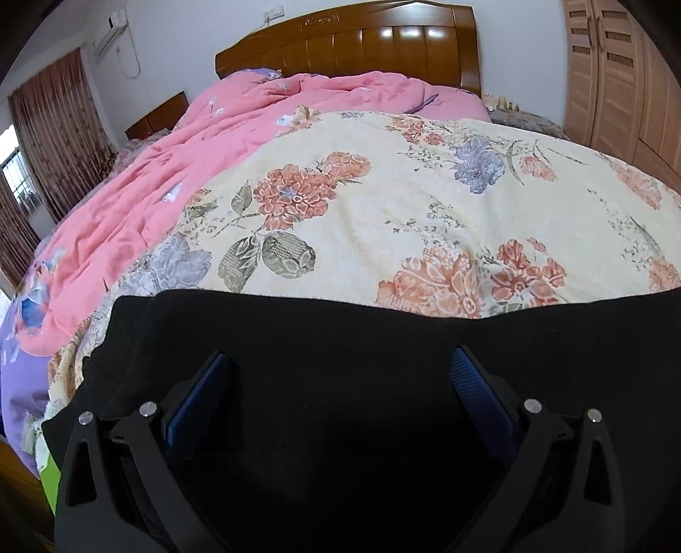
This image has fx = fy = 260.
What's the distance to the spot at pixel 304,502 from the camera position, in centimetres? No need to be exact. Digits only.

7

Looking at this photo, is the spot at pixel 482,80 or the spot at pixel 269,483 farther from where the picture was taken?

spot at pixel 482,80

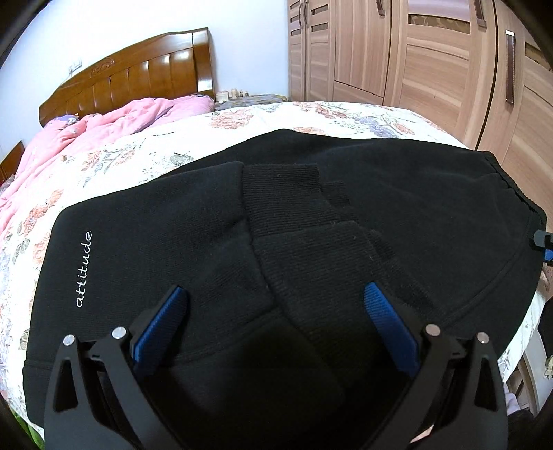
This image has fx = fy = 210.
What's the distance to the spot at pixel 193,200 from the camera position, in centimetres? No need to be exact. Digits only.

14

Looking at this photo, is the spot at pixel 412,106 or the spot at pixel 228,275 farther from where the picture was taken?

spot at pixel 412,106

